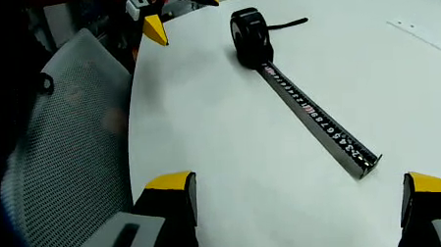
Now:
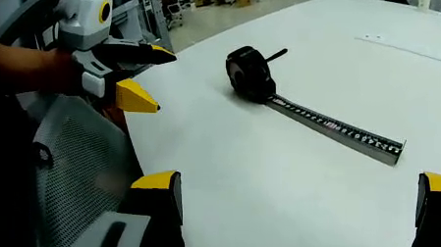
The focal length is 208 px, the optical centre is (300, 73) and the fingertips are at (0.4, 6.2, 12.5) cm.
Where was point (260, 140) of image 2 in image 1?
[237, 106]
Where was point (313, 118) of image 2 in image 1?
[295, 96]
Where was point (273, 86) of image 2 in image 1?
[271, 54]
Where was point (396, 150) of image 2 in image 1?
[367, 162]
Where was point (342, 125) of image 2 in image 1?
[320, 113]
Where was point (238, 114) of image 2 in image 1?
[228, 74]
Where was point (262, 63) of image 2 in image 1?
[261, 28]
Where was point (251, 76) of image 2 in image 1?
[248, 40]
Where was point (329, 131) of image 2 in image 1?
[304, 116]
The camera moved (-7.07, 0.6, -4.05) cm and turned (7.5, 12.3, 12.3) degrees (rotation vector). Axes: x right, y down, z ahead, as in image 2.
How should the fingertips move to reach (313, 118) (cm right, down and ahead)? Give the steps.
Match in image 1: (295, 96)
Lens distortion: small
Corrected for the turn = (295, 96) rotated by (-7.5, -12.3, -12.3) degrees = (257, 131)
Disparity in x = 257 - 313 = -56 px
Pixels from centre = 257 - 300 = -43 px
Depth = (focal length · move right - pixels from centre · move ahead) / disparity = (208 · (-7.07) - (-43) · (-4.05)) / (-56) = (-1470.56 - 174.15) / (-56) = -1644.71 / (-56) = 29.4 cm
Right of the camera = (x - centre x) · depth / focal length = (313 - 300) · 29.4 / 208 = 1.8 cm
Down from the camera = (y - centre y) · depth / focal length = (118 - 73) · 29.4 / 208 = 6.4 cm
From the fingertips = (right, down, depth) - fingertips = (1.8, 6.4, 29.4) - (0.4, 6.2, 12.5) = (1.4, 0.2, 16.9) cm
Between the fingers? no
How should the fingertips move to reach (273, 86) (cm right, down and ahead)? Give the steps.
Match in image 1: (271, 54)
Lens distortion: small
Corrected for the turn = (271, 54) rotated by (-7.5, -12.3, -12.3) degrees = (223, 93)
Disparity in x = 223 - 273 = -50 px
Pixels from centre = 223 - 300 = -77 px
Depth = (focal length · move right - pixels from centre · move ahead) / disparity = (208 · (-7.07) - (-77) · (-4.05)) / (-50) = (-1470.56 - 311.85) / (-50) = -1782.41 / (-50) = 35.6 cm
Right of the camera = (x - centre x) · depth / focal length = (273 - 300) · 35.6 / 208 = -4.6 cm
Down from the camera = (y - centre y) · depth / focal length = (86 - 73) · 35.6 / 208 = 2.2 cm
From the fingertips = (right, down, depth) - fingertips = (-4.6, 2.2, 35.6) - (0.4, 6.2, 12.5) = (-5.0, -4.0, 23.1) cm
Between the fingers? no
